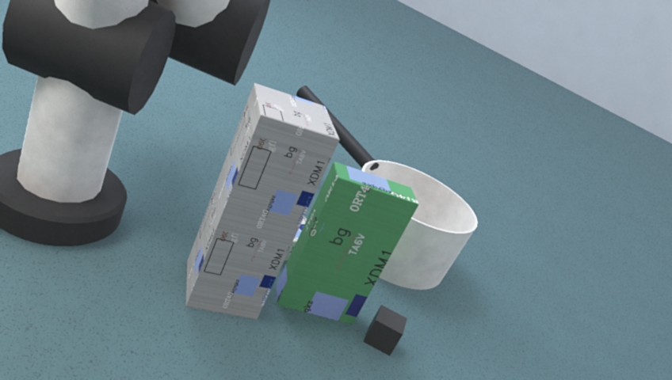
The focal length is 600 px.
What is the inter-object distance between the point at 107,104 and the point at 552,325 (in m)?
0.654

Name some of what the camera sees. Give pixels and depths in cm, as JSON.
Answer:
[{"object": "box", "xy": [345, 243], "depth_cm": 60.7}, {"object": "block", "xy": [385, 330], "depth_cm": 63.2}]

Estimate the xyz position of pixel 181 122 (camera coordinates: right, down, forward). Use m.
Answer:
(-0.238, -0.104, 0.923)

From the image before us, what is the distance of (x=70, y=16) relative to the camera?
49.1 centimetres

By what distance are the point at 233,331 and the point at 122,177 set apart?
0.265m

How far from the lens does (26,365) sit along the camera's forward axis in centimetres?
45.4

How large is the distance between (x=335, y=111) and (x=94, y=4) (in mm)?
816

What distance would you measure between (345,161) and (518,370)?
478 millimetres

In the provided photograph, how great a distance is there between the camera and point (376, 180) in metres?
0.600

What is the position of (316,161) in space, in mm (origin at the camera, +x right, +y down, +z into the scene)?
(-17, -25, 523)

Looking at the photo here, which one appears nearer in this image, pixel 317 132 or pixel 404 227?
pixel 317 132

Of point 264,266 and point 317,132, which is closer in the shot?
point 317,132

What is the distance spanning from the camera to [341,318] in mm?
655

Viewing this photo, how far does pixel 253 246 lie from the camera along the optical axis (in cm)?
55.7

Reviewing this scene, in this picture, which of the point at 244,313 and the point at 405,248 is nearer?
the point at 244,313

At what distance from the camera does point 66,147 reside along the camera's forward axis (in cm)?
55.3

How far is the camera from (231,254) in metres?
0.557

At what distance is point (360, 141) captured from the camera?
1179mm
